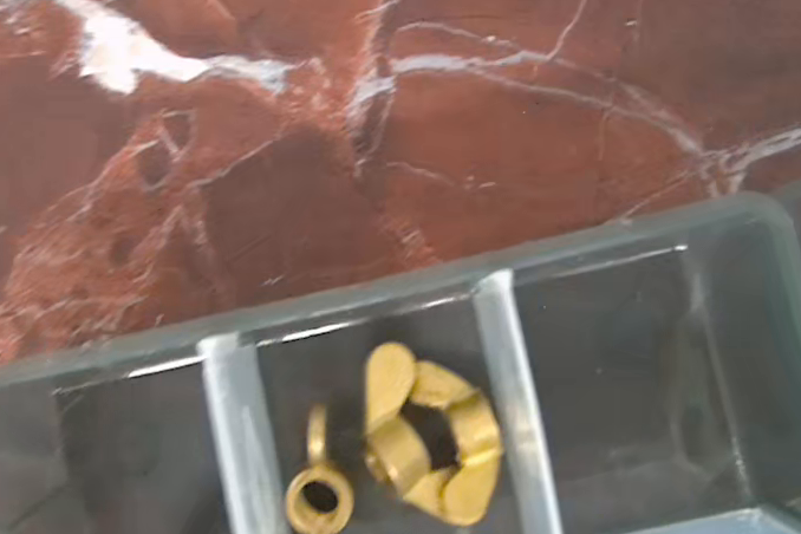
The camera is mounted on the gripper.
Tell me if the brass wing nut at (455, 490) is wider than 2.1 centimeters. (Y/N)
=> Y
